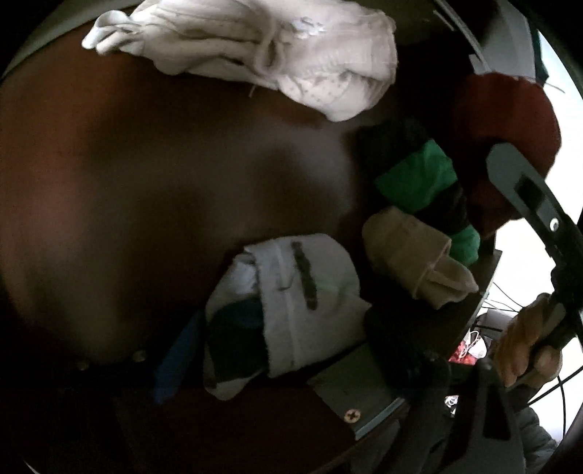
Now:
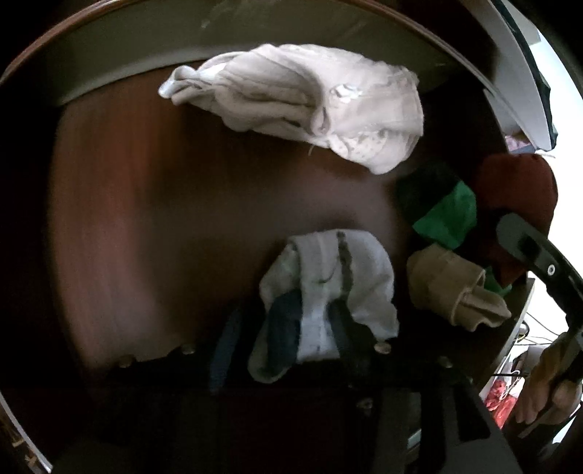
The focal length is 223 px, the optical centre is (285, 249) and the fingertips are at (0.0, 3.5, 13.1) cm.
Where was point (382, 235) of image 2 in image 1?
[339, 191]
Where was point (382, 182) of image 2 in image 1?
[341, 131]
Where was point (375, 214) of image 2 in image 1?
[332, 166]
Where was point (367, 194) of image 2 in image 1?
[323, 144]
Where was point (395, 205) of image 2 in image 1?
[356, 157]
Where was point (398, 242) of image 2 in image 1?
[356, 196]
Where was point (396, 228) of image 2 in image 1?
[354, 183]
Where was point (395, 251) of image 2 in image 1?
[353, 205]
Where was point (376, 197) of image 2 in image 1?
[334, 148]
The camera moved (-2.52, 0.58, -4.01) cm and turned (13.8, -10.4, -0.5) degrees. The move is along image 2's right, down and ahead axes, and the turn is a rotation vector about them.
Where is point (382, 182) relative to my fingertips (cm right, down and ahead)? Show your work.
Match in image 1: (341, 131)
Lens distortion: too large to triangulate
Depth ≈ 14.2 cm
Right of the camera ≈ 6.9 cm
Down from the camera ≈ -4.7 cm
From the fingertips = (right, down, depth) − fingertips = (6.9, -4.7, 14.2) − (0.0, 3.5, 13.1) = (6.9, -8.2, 1.1) cm
Between the fingers? no
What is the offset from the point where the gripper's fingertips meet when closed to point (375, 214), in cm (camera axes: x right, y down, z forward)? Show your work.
Match in image 1: (332, 166)
Lens distortion: too large to triangulate
Depth ≈ 14.0 cm
Right of the camera ≈ 6.1 cm
Down from the camera ≈ -2.4 cm
From the fingertips = (right, down, depth) − fingertips = (6.1, -2.4, 14.0) − (0.0, 3.5, 13.1) = (6.1, -5.9, 0.9) cm
Between the fingers? no
